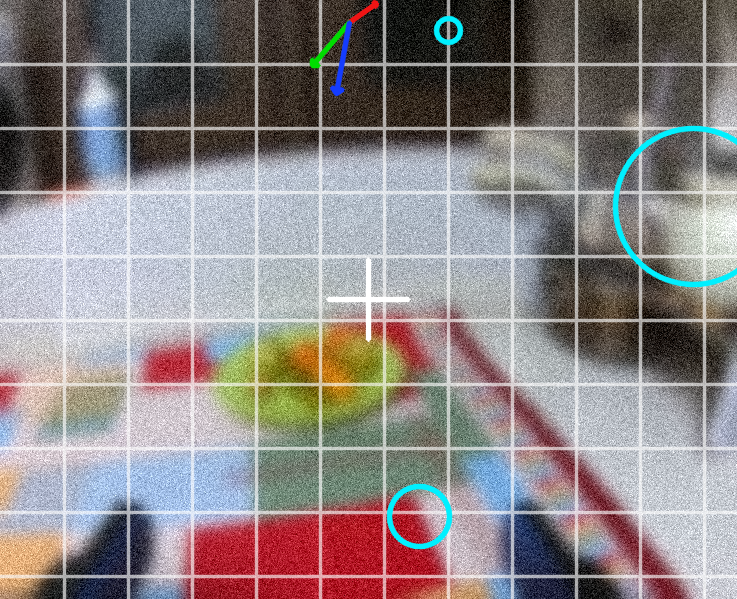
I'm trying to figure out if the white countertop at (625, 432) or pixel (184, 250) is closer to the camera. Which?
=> The white countertop at (625, 432)
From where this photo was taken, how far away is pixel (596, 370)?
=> 58.1 cm
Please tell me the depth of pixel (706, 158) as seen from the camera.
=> 54.9 cm
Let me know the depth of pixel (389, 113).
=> 69.7 cm
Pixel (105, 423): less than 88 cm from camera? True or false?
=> True
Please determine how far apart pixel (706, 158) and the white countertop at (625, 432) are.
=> 40.2 cm
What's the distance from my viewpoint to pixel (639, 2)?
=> 51.6 cm
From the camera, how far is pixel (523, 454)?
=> 43.2 cm
